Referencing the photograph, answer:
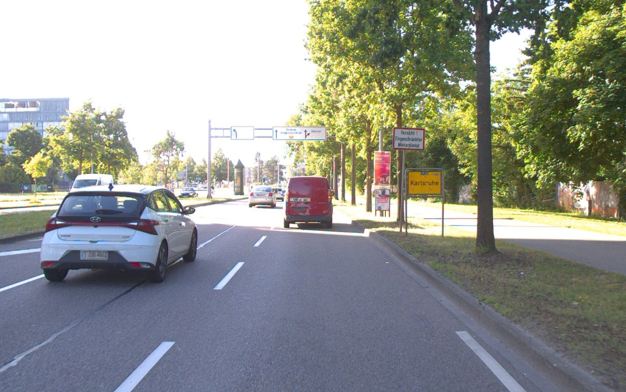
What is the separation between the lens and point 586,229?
646 inches

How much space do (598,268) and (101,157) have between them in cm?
6035

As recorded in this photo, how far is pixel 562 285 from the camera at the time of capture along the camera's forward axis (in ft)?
27.3

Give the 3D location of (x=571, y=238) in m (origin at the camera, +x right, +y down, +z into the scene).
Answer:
(6.28, 0.97, 14.46)

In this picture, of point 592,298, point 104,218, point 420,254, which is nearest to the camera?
point 592,298

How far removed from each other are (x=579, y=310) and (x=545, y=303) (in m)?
0.47

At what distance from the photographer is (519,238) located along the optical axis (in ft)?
48.7

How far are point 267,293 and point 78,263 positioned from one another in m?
2.53

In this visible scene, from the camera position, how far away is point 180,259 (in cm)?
1098

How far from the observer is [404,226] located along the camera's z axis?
1924 cm

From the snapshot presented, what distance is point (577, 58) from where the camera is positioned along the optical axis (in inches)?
827

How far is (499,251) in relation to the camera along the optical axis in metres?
11.2

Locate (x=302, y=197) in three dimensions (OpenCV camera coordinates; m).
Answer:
(-0.34, 0.06, 20.50)

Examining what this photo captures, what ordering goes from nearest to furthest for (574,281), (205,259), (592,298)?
(592,298) < (574,281) < (205,259)

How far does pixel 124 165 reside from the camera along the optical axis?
7288 centimetres

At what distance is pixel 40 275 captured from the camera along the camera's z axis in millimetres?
8045

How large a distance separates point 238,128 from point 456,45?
3794 cm

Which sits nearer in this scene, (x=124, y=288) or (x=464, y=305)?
(x=464, y=305)

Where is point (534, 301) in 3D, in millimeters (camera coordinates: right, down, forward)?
(2534, 1150, 6846)

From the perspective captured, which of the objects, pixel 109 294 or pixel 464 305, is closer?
pixel 464 305

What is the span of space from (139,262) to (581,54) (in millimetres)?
18406

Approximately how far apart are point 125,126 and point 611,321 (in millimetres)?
71784

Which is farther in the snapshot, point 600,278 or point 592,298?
point 600,278
